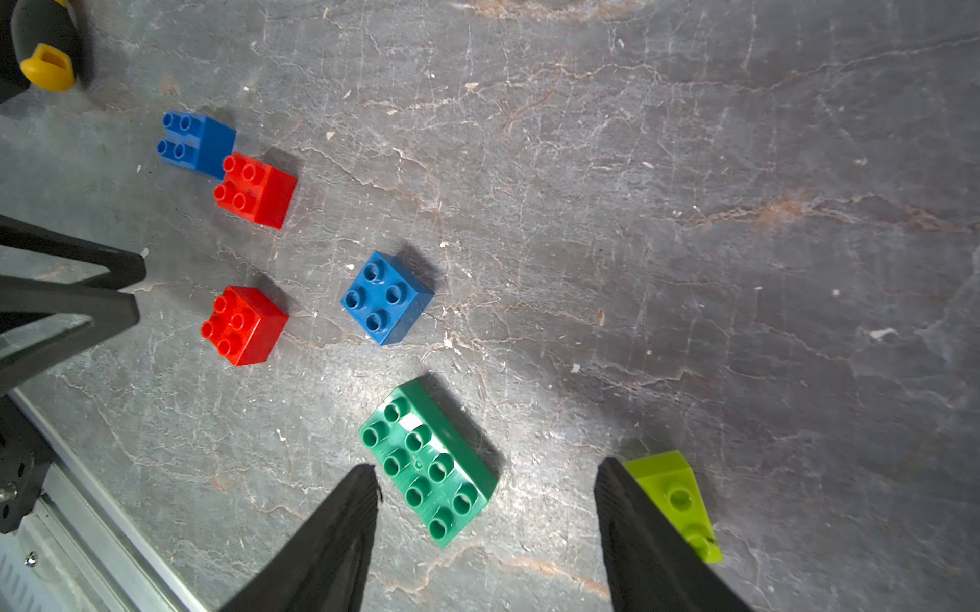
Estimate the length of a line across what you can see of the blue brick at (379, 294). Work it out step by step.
Real size ≈ 3.6 cm
Edges: (356, 277), (415, 321)
Size in pixels = sqrt((415 - 356)^2 + (321 - 277)^2) = 74 px
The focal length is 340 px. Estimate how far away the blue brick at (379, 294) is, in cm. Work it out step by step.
Distance = focal length * real size / size in pixels = 340 * 3.6 / 74 = 16.5 cm
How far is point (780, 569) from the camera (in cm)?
13.5
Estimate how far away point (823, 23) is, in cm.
14.0
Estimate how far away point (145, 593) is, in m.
0.229
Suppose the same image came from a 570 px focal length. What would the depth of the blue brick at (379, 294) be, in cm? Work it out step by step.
Distance = focal length * real size / size in pixels = 570 * 3.6 / 74 = 27.7 cm
